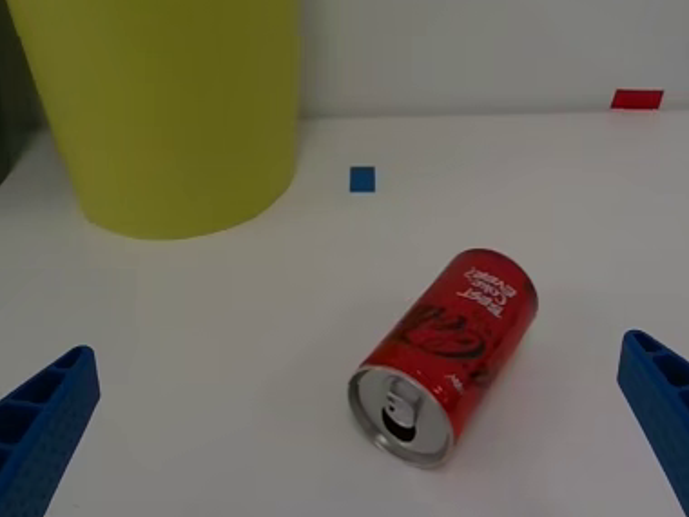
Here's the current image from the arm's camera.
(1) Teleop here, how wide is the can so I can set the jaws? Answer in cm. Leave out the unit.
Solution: 4.8
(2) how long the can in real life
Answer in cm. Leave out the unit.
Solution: 11.1
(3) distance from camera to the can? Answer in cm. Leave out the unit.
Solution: 29.5
